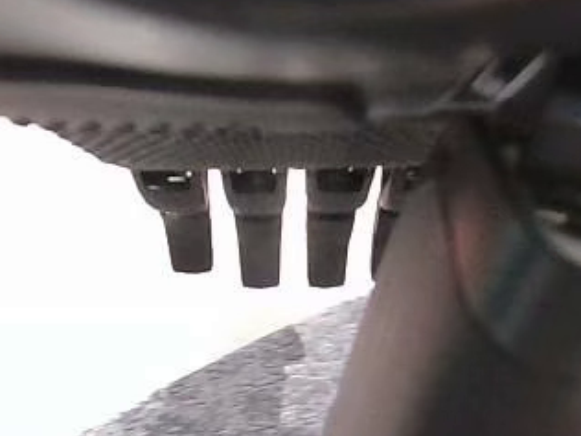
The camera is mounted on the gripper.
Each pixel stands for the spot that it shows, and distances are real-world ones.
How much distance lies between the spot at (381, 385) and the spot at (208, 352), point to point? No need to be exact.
roughly 47 centimeters
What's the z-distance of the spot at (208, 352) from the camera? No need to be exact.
roughly 53 centimeters
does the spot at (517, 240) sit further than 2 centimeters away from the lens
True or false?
true
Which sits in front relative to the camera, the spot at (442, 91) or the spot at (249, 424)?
the spot at (442, 91)
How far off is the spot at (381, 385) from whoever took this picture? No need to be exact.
roughly 7 centimeters
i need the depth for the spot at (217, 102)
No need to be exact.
roughly 7 centimeters
